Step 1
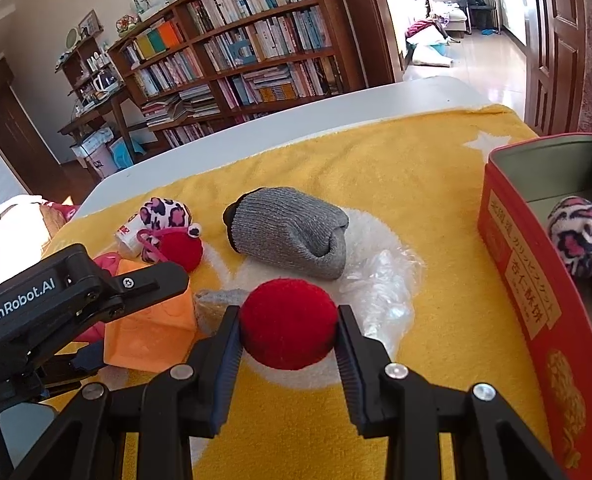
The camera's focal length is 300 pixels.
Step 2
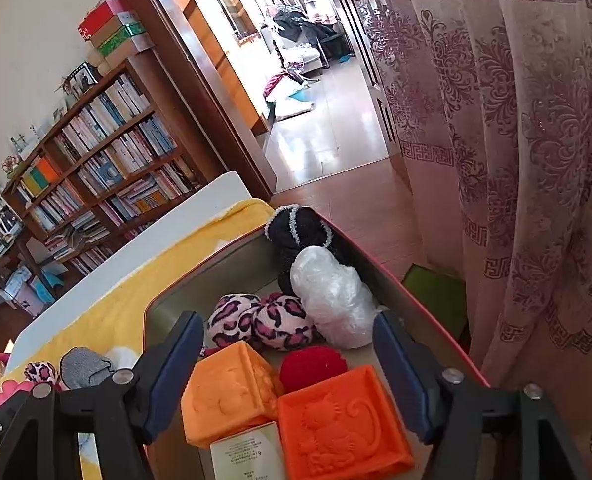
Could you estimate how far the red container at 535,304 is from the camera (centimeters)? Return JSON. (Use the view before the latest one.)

{"result_cm": 11.8}

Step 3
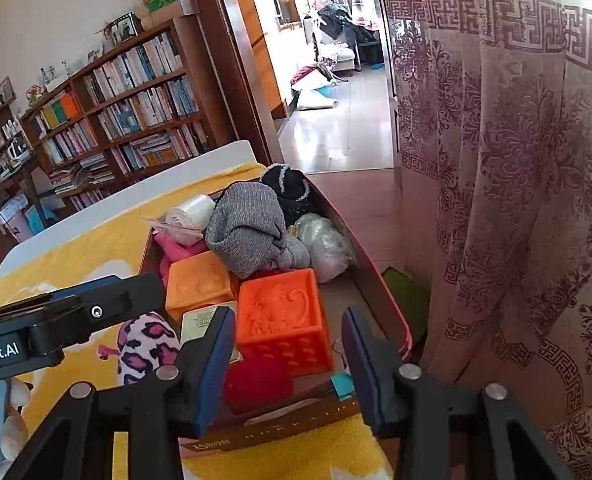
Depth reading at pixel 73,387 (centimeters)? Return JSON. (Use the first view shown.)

{"result_cm": 15.3}

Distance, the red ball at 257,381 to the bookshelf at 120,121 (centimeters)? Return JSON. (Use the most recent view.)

{"result_cm": 182.8}

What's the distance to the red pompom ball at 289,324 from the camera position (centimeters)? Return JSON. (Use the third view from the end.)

{"result_cm": 10.6}

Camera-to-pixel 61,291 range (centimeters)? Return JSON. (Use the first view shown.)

{"result_cm": 8.7}

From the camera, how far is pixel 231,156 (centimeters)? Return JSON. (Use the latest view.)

{"result_cm": 57.6}

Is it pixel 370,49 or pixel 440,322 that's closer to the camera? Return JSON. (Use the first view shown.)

{"result": "pixel 440,322"}

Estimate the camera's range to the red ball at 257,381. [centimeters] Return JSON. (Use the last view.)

{"result_cm": 16.4}

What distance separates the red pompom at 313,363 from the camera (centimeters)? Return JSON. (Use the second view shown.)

{"result_cm": 17.0}

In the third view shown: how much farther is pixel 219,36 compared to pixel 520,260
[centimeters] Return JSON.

{"result_cm": 95.5}

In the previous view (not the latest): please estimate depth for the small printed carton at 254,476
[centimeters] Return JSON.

{"result_cm": 11.6}

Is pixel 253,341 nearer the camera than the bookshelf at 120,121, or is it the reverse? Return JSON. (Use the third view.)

{"result": "pixel 253,341"}

